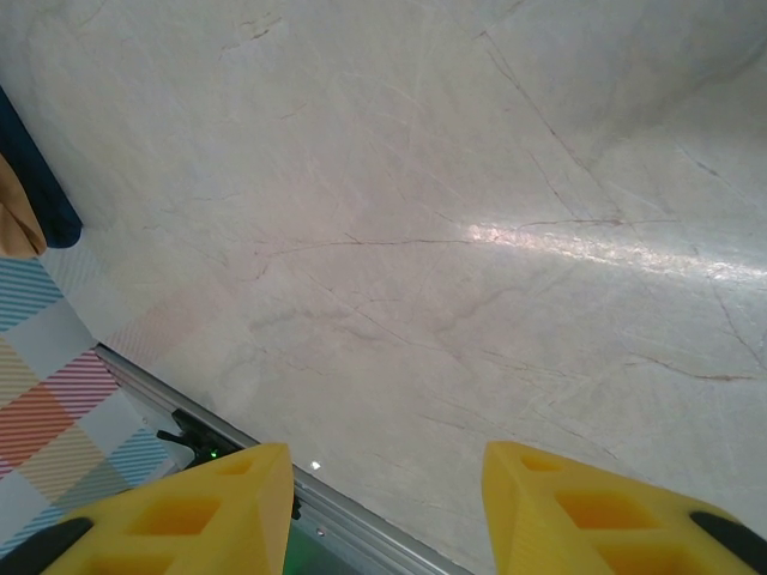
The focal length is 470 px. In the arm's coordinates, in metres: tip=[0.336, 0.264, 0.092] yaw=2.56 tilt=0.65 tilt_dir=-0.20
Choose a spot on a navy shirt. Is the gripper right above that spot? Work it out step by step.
Navy shirt: pixel (42, 198)
Where the gripper would land: (536, 265)
Gap right in the image ~ -0.364 m
Gap up in the image ~ -0.079 m (as if seen from straight overhead; perspective puts the point's pixel above the landing spot)
Image right, in the arm's axes = (cos(yaw), sin(yaw)) = (cos(2.56), sin(2.56)) = (-0.836, 0.549)
Image up, in the arm's axes = (-sin(yaw), cos(yaw)) = (-0.549, -0.836)
Move = gap right * image right + gap up * image up = -0.364 * (-0.836, 0.549) + (-0.079) * (-0.549, -0.836) = (0.348, -0.134) m
Goal = tip + move = (0.336, 0.264) + (0.348, -0.134) = (0.684, 0.130) m
Length of the move = sqrt(0.348**2 + (-0.134)**2) = 0.373 m
Lined up (within 0.02 m)? 0.373 >= 0.02, so no
